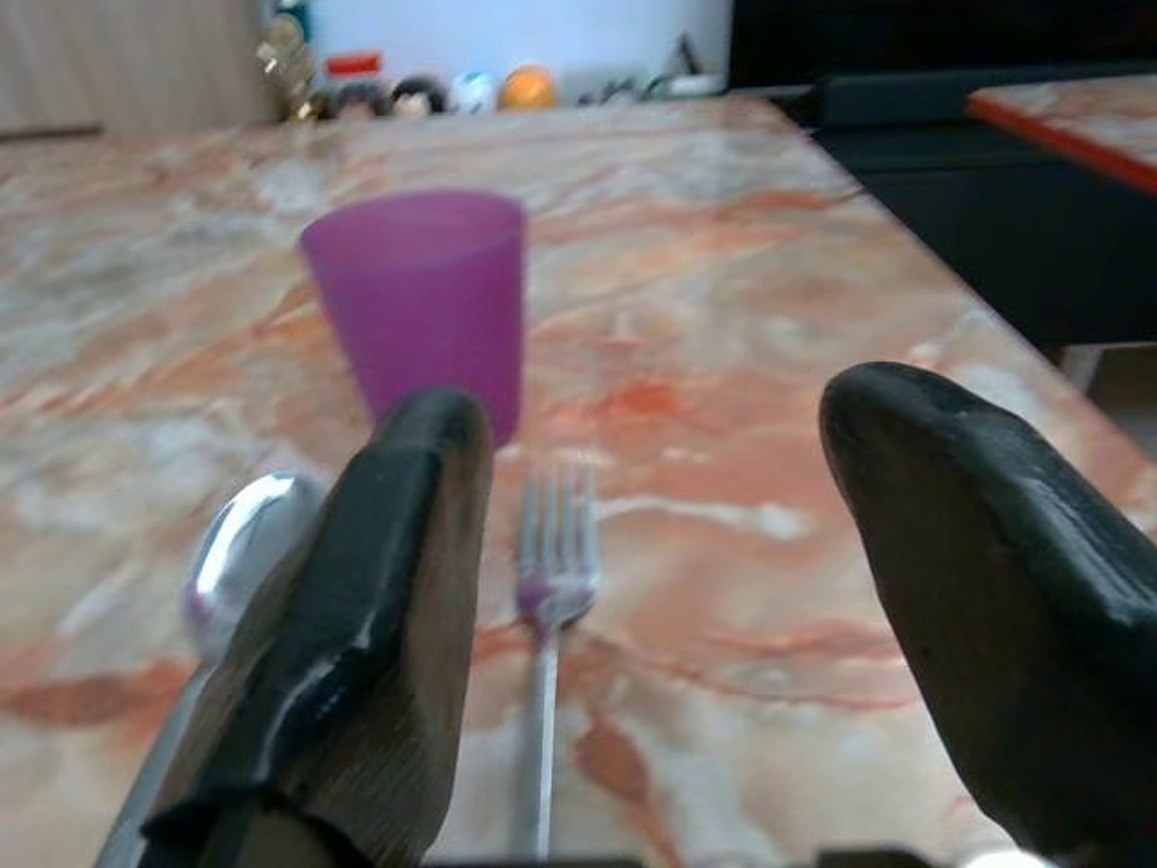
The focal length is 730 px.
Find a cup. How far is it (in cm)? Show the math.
Location: (422, 301)
Edges: (328, 315), (521, 319)
Size in pixels = sqrt((521 - 328)^2 + (319 - 315)^2) = 193 px
Real size: about 6.1 cm
Depth = focal length * real size / size in pixels = 730 * 6.1 / 193 = 23.1 cm
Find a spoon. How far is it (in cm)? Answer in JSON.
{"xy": [246, 559], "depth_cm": 20.6}
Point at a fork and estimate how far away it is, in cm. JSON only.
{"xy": [548, 632], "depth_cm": 19.6}
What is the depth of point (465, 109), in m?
1.333
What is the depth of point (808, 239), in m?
0.428
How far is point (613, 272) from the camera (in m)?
0.403
